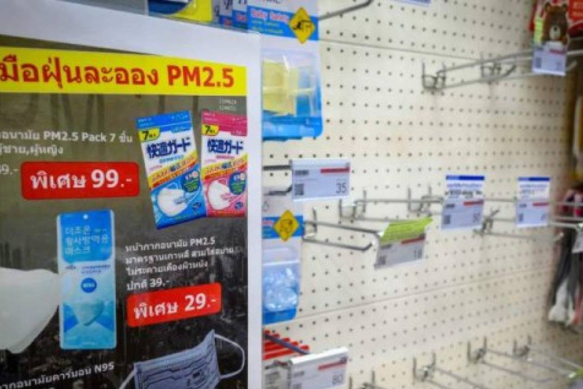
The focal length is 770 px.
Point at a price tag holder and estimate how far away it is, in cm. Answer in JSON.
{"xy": [320, 179], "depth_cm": 89.2}
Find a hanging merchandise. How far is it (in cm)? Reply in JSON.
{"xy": [280, 255], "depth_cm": 88.9}
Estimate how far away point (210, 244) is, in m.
0.660
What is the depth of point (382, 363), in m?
1.222
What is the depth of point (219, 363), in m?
0.675
